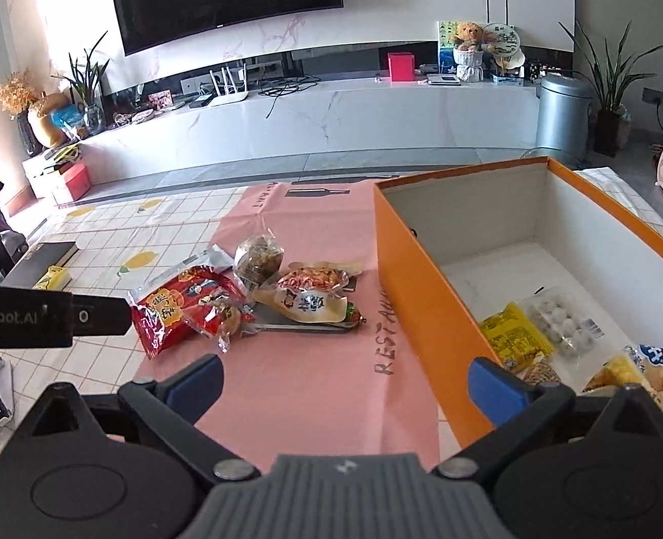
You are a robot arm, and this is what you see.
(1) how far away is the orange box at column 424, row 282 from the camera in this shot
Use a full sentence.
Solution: The orange box at column 424, row 282 has a depth from the camera of 0.265m.
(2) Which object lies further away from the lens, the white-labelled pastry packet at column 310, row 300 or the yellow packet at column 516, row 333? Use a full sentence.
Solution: Comparing how far the white-labelled pastry packet at column 310, row 300 and the yellow packet at column 516, row 333 are from the camera, the farther is the white-labelled pastry packet.
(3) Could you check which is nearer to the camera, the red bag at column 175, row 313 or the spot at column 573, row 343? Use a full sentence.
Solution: Of the red bag at column 175, row 313 and the spot at column 573, row 343, the camera is closer to the spot at column 573, row 343.
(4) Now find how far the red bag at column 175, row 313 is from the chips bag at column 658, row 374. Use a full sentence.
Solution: The estimated distance from the red bag at column 175, row 313 to the chips bag at column 658, row 374 is 0.451m.
